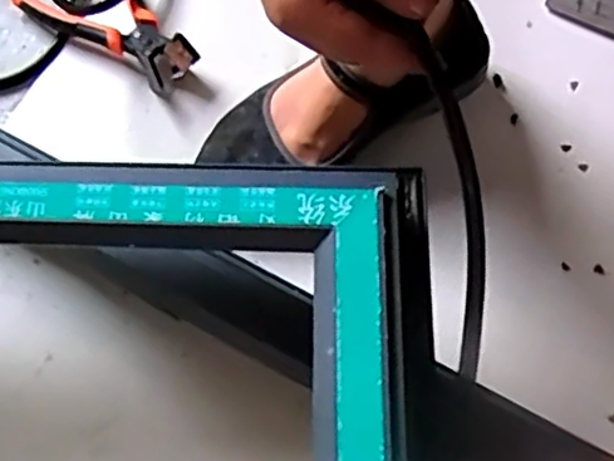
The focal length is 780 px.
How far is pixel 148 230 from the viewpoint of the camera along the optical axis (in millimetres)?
399

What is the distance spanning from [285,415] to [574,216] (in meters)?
0.263

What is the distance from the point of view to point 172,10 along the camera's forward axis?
2.122 ft

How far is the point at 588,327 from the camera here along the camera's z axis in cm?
57.9

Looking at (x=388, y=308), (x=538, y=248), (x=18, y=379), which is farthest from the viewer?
(x=538, y=248)

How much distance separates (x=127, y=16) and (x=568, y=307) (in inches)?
15.96

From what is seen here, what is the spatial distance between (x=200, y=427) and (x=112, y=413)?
2.40 inches

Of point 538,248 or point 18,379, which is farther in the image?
point 538,248

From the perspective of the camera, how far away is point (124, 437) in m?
0.529

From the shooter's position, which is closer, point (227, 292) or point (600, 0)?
point (227, 292)

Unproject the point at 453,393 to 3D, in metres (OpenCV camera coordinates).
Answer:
(0.078, 0.087, 0.443)

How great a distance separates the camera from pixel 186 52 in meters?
0.604

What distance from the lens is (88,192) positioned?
401 mm

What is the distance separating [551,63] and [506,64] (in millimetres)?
39

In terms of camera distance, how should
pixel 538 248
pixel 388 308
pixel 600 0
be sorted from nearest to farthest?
pixel 388 308 < pixel 538 248 < pixel 600 0

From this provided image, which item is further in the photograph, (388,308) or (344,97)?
(344,97)

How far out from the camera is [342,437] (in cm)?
37.0

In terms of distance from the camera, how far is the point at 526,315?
57.6 centimetres

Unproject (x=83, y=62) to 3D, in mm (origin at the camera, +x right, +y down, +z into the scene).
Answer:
(-194, -146, 648)

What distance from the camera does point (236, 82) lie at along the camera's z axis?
2.080ft

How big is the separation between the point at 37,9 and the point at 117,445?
36.6cm

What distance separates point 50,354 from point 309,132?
240 mm

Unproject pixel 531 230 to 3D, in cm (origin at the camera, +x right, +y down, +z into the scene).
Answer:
(16.4, -0.2, 59.8)
